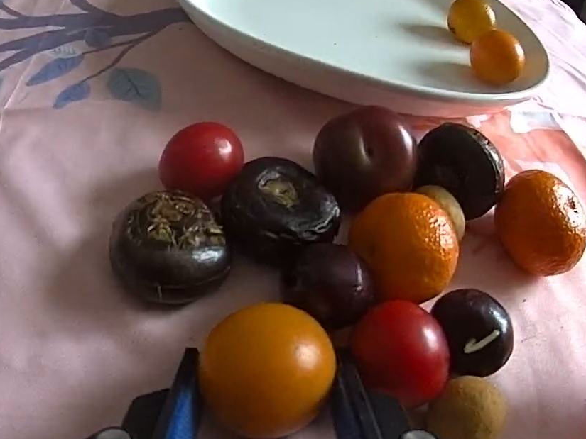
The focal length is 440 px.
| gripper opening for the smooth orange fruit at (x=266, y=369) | 0.035 metres |
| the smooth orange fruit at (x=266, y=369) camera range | 0.099 metres |
